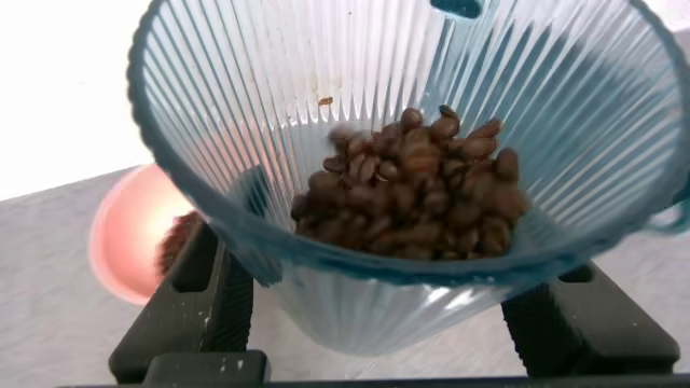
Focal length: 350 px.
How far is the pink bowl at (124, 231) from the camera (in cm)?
31.5
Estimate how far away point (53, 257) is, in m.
0.37
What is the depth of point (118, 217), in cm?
32.2
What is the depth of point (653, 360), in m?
0.07
